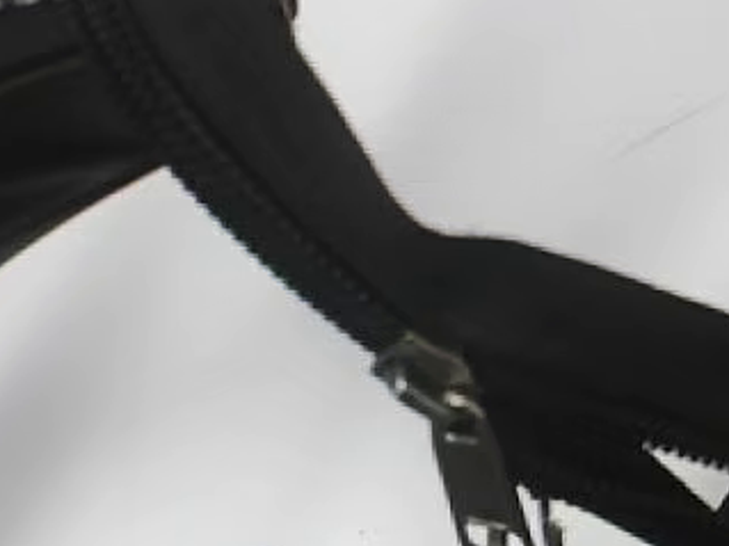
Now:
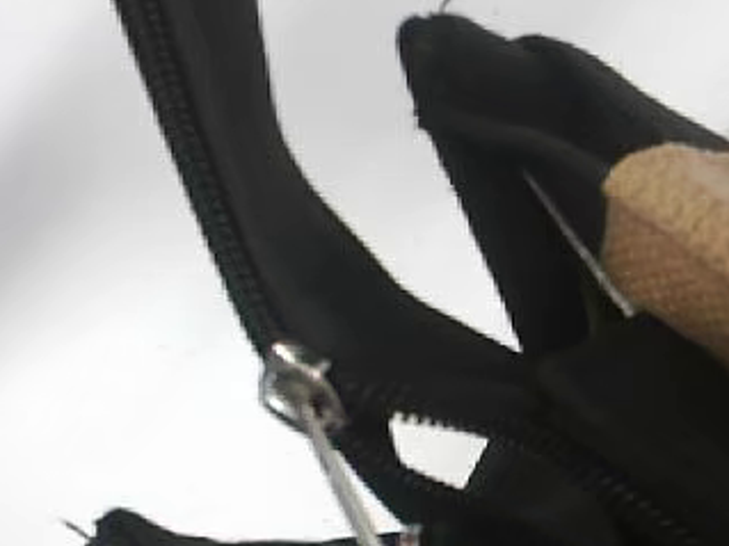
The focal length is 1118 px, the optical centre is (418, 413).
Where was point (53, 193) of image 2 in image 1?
[13, 462]
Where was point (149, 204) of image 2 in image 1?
[116, 457]
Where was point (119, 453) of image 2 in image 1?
out of view
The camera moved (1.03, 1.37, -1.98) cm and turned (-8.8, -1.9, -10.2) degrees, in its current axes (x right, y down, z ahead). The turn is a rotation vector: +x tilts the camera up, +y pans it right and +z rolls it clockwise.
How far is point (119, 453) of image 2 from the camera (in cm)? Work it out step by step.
Same point in image 1: out of view, so can't triangulate
Estimated depth ≈ 39.3 cm
